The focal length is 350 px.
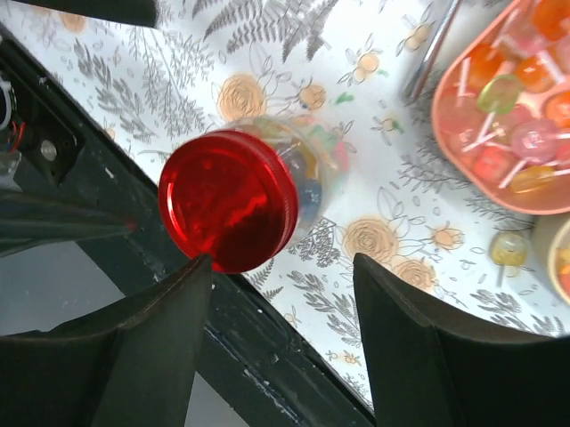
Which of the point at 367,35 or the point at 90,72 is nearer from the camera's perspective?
the point at 367,35

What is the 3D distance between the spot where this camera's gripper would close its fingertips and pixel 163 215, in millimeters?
59

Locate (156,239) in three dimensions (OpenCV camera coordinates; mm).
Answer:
(-126, 22, 342)

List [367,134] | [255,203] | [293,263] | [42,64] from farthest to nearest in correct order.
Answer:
1. [42,64]
2. [293,263]
3. [367,134]
4. [255,203]

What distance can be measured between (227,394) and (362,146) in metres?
0.292

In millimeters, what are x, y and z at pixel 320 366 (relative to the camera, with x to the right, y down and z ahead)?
(32, 139, 323)

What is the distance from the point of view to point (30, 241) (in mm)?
109

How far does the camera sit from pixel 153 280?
35.8 cm

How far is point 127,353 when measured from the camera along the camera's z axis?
71 millimetres

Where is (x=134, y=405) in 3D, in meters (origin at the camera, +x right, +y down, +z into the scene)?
(-0.033, 0.041, 0.075)

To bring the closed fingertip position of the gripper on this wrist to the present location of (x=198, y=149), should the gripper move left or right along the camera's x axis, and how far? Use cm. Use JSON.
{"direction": "left", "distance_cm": 3.5}

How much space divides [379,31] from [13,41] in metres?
0.339

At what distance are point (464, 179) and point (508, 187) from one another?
2.8 centimetres

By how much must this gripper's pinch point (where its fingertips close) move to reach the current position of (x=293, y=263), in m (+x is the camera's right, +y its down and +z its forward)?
(0.008, 0.020, 0.148)

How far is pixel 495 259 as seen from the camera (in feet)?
0.778

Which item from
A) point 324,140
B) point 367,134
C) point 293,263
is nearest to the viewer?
point 324,140

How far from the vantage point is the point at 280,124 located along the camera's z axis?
7.48 inches

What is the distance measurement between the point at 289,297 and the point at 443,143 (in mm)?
180

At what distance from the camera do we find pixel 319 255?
0.287 m

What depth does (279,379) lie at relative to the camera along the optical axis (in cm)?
34.2

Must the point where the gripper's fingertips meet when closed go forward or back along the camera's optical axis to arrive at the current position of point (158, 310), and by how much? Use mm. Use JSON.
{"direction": "back", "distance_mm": 61}

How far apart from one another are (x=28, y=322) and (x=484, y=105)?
0.568 metres

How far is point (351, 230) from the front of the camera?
27.1 centimetres

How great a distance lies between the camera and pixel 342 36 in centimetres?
23.3

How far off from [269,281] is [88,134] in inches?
8.81

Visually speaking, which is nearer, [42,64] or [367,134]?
[367,134]

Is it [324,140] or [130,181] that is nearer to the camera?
[324,140]
